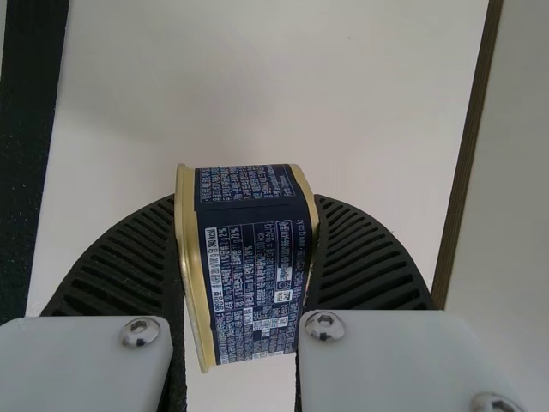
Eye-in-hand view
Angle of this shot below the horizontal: 67 deg
